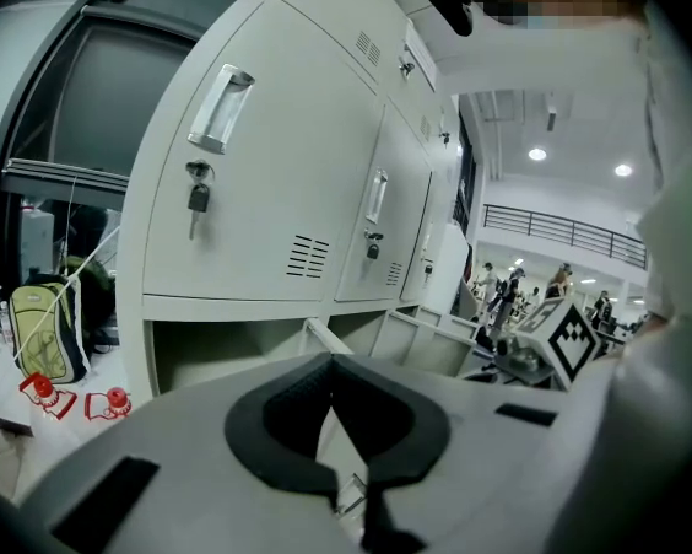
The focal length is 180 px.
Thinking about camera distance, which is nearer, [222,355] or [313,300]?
[313,300]

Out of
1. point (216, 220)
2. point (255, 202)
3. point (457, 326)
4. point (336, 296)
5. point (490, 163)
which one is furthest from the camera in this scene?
point (490, 163)

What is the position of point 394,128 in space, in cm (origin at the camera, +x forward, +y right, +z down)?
(33.8, 11.5, -32.8)

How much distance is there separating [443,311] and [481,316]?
473.0cm

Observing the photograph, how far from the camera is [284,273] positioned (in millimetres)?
254

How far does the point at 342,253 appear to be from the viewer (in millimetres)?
329

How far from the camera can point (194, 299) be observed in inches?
6.85

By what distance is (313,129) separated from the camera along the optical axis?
8.42 inches

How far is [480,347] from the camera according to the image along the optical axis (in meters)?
1.036

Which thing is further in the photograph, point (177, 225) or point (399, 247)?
point (399, 247)

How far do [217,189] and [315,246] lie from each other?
158 mm

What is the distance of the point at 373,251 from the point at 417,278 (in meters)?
0.334

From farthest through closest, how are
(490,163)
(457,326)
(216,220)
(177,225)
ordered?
(490,163) > (457,326) > (216,220) > (177,225)

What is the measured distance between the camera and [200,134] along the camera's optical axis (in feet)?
0.404

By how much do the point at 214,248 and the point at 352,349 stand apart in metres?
0.571

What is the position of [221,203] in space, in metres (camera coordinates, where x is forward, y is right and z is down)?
(0.167, -0.135, -0.079)

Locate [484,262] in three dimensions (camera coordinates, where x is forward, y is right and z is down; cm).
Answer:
(559.0, 469.0, -43.1)

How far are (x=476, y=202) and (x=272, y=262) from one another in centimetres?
700.6

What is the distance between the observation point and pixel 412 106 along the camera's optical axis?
371 mm

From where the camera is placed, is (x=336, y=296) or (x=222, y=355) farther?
(x=222, y=355)

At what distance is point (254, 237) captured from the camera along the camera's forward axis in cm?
20.8

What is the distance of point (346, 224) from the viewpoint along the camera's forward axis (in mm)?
315

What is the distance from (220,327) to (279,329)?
0.816ft
